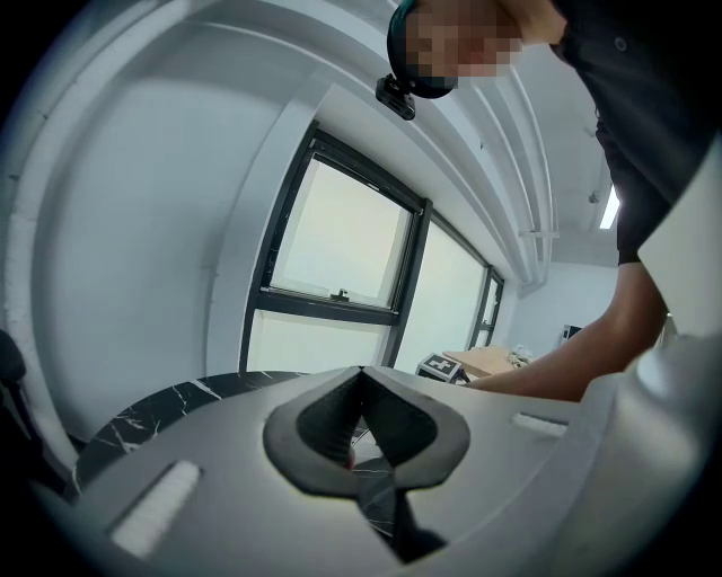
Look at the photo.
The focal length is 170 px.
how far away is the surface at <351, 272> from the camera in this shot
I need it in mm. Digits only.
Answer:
987
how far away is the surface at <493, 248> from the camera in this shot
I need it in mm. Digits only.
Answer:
1507
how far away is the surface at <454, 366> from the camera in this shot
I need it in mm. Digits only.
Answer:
271
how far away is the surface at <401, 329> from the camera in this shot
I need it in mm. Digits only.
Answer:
1115
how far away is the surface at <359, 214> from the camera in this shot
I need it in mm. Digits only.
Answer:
948
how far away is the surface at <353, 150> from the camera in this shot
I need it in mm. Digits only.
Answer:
797
